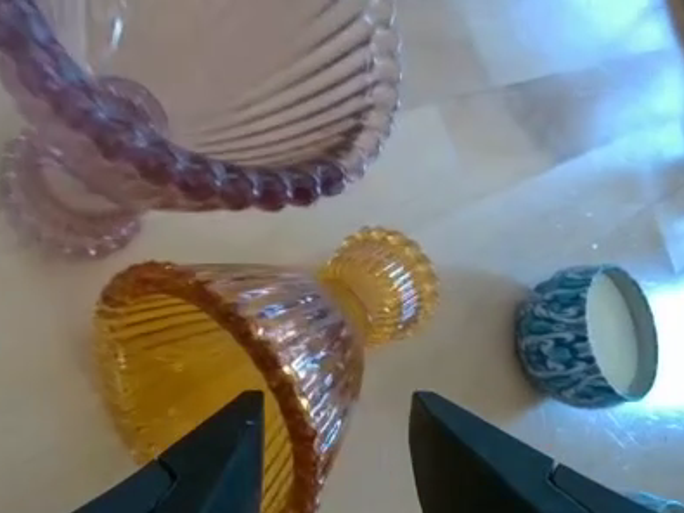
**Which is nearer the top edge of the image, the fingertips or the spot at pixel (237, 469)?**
the fingertips

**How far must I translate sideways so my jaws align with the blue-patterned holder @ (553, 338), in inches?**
3.9 in to the right

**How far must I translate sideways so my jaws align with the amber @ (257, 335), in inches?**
0.6 in to the left

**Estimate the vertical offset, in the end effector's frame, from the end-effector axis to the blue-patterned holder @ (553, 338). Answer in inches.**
1.2 in down

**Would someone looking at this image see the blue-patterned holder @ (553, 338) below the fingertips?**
no

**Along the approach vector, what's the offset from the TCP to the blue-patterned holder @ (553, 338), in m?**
around 0.117 m

